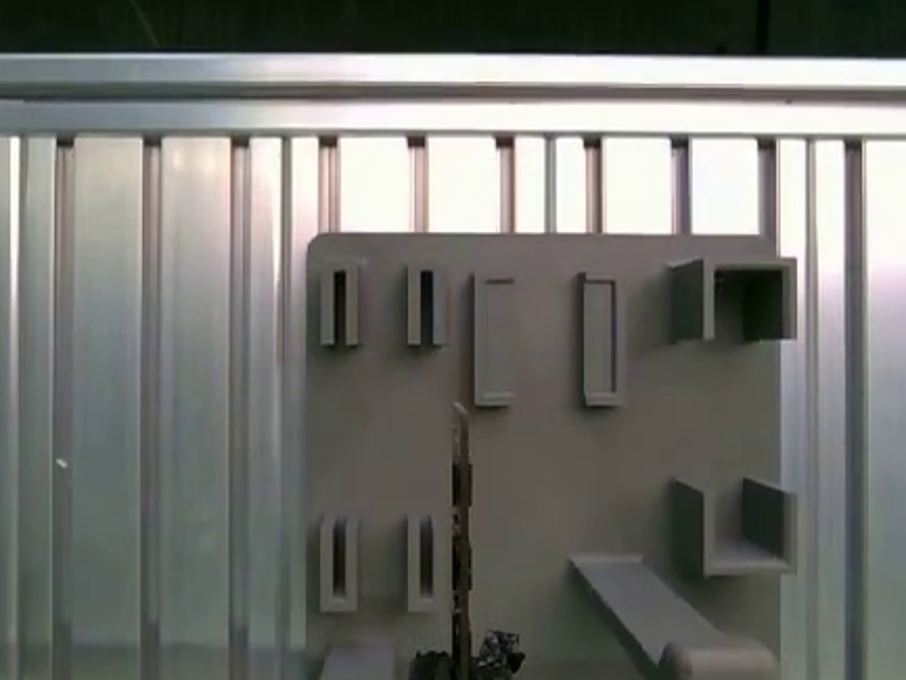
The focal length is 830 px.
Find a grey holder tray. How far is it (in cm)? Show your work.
Position in the image: (609, 363)
Opposite edges: (308, 494), (791, 494)
Size in the image = 791 − 308 = 483 px
Actual size ≈ 20.0 cm
Distance from the camera = focal length × actual size / size in the image = 830 × 20.0 / 483 = 34.4 cm
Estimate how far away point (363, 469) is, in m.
0.363
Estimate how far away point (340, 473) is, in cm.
36.3
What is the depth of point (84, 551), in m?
0.368
